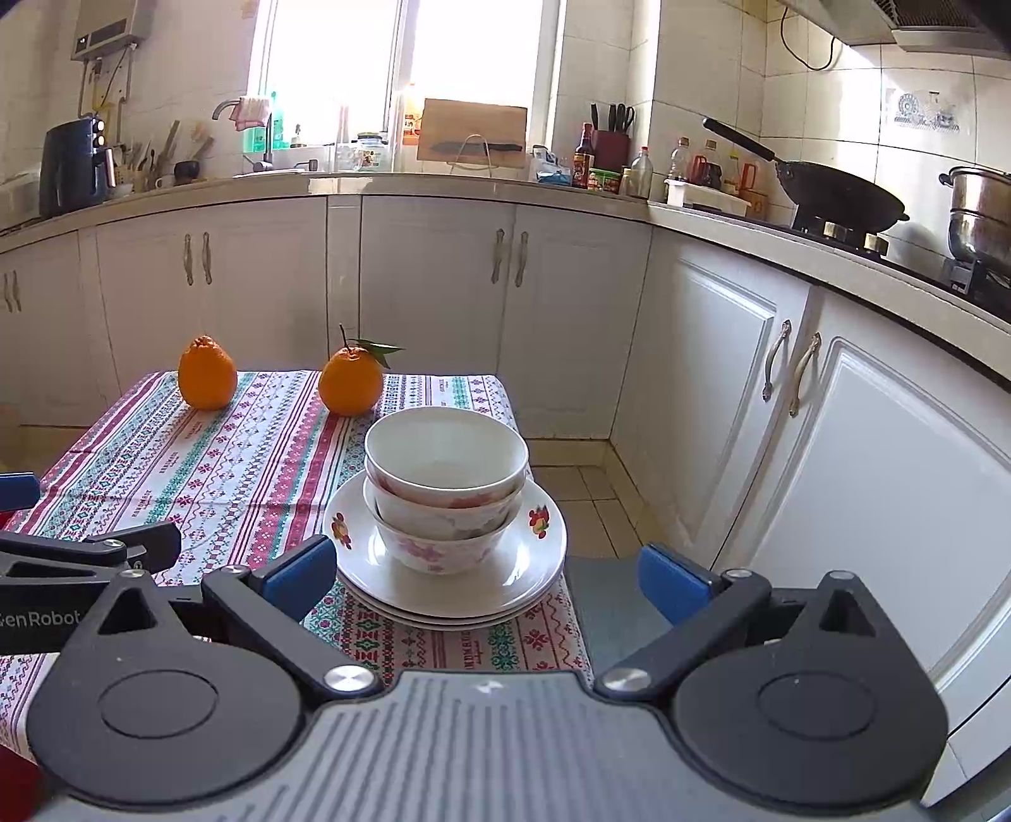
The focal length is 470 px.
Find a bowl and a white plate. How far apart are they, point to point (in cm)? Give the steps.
Bowl: at (440, 458), depth: about 35.0 cm
White plate: at (528, 558), depth: about 35.2 cm
Gap across the image: about 10.1 cm
Depth gap = 35.2 - 35.0 = 0.2 cm
Straight-line distance = sqrt(gap across the image^2 + depth gap^2) = sqrt(10.1^2 + 0.2^2) = 10.1 cm
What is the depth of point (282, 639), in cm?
6.4
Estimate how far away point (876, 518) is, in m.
0.471
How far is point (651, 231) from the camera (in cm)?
112.8
